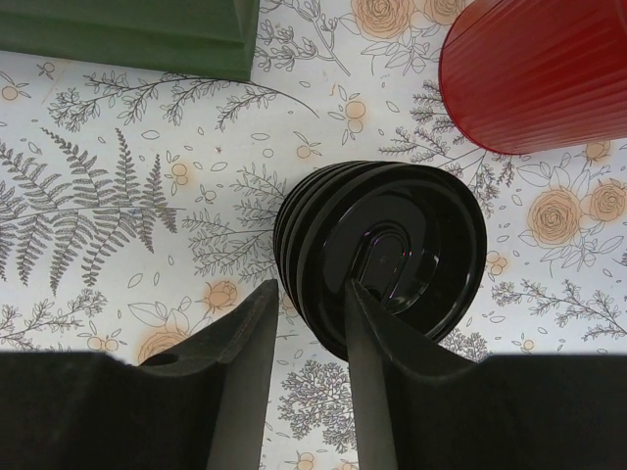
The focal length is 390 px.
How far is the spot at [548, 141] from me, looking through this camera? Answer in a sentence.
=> The camera is separated from the spot at [548, 141] by 0.207 m.
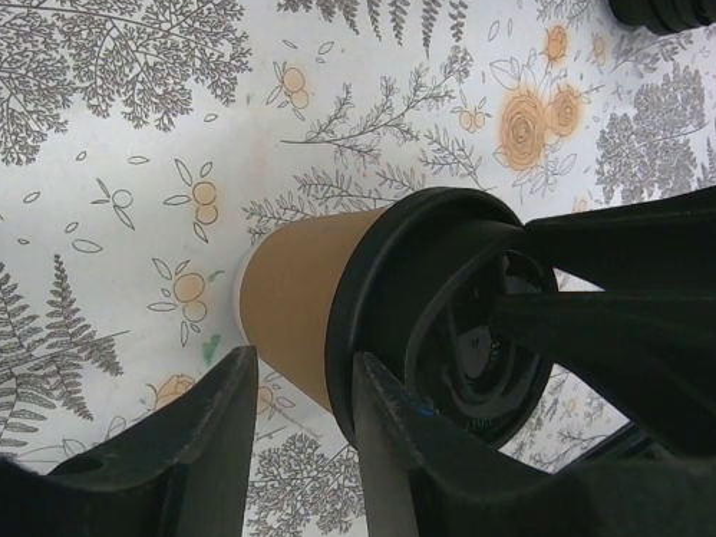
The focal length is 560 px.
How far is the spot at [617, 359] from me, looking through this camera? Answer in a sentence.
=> The camera is separated from the spot at [617, 359] by 0.150 m.
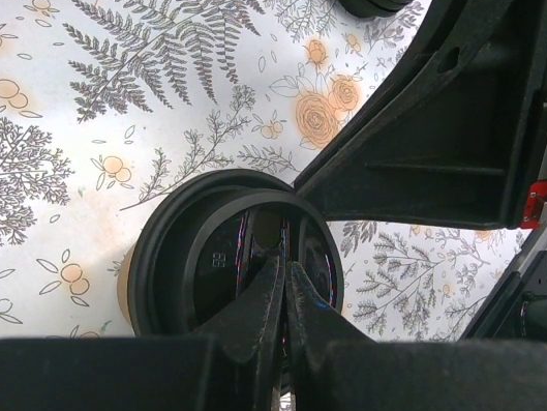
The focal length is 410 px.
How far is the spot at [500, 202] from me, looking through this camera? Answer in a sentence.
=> The camera is separated from the spot at [500, 202] by 0.143 m.
